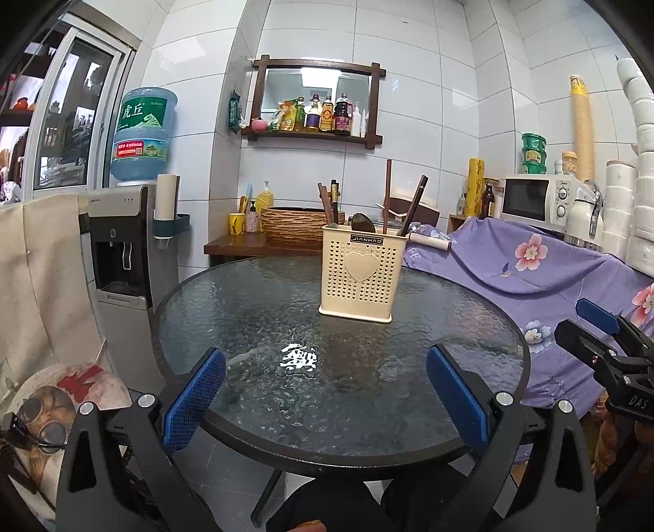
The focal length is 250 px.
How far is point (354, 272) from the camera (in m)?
0.417
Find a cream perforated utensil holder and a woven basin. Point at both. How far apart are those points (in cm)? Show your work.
Cream perforated utensil holder: at (362, 264), depth ≈ 41.0 cm
Woven basin: at (291, 224), depth ≈ 96.7 cm
Offset in the image plane ≈ 26.8 cm
Depth offset = 96.7 - 41.0 = 55.7 cm
Straight-line distance = √(offset in the image plane² + depth offset²) = √(26.8² + 55.7²) = 61.8 cm
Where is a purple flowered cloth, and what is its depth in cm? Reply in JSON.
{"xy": [534, 276], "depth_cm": 66.7}
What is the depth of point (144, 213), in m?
0.684
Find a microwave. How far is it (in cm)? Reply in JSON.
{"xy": [530, 200], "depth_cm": 81.8}
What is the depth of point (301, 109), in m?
1.127
